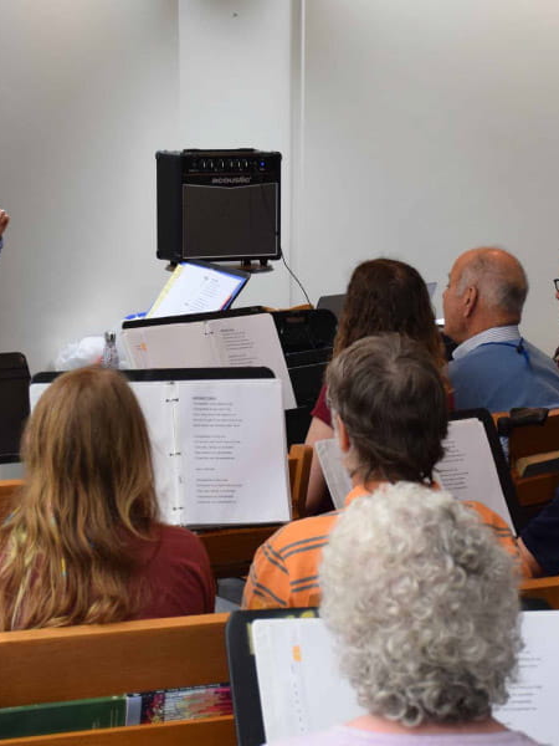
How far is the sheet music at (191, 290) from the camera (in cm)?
380.3
